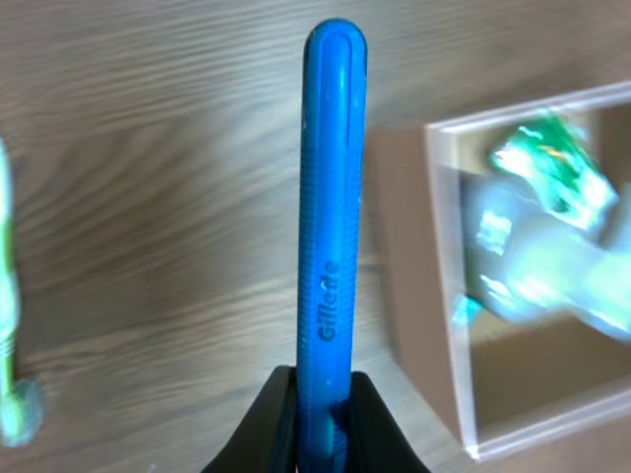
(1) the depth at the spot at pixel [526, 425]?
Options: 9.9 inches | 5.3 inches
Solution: 9.9 inches
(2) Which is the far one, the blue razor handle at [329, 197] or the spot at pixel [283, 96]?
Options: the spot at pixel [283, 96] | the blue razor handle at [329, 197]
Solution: the spot at pixel [283, 96]
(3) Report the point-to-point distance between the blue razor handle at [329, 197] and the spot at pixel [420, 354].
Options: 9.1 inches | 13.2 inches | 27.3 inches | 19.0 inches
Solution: 9.1 inches
